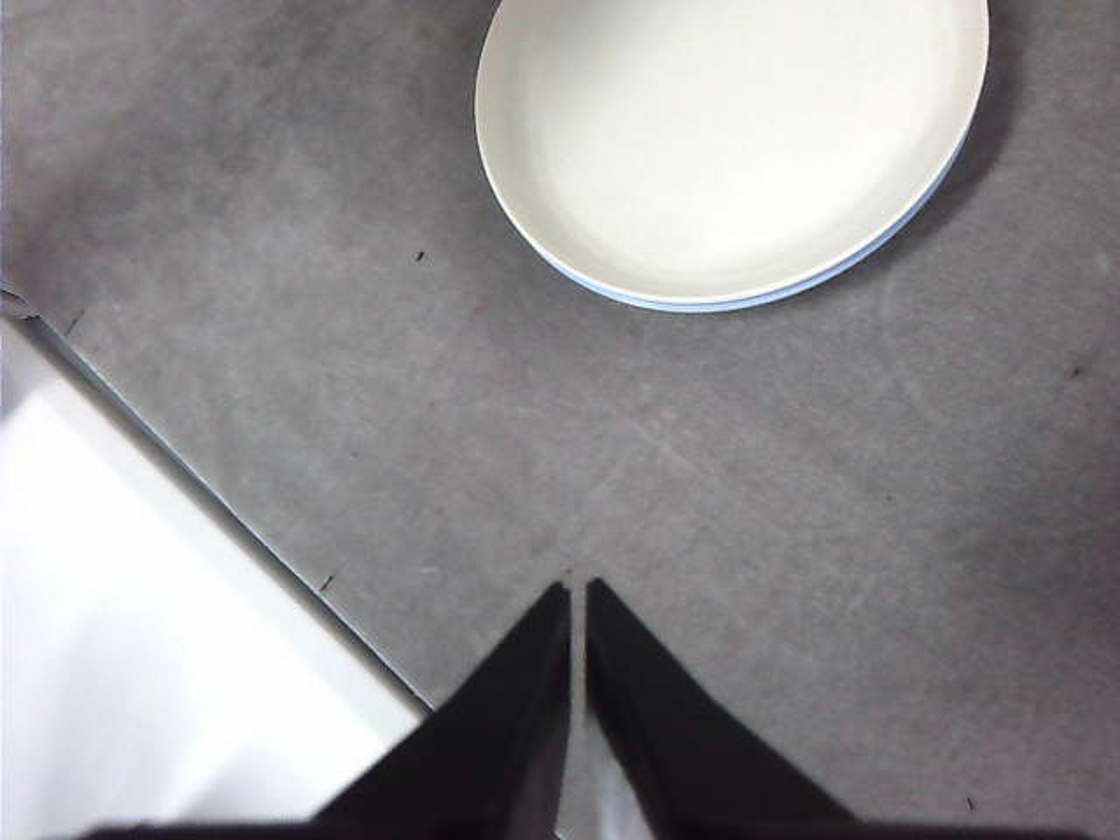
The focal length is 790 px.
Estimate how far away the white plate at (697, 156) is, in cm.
31.3
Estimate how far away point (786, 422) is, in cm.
31.1
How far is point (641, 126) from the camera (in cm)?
35.0
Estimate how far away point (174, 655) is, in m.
0.371
